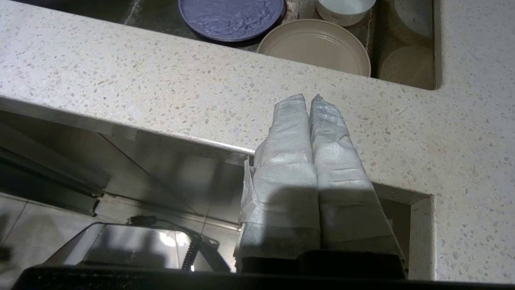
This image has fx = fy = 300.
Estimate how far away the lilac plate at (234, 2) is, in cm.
57.1
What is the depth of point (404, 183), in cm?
22.5
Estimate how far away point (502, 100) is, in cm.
26.4
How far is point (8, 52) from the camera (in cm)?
26.3
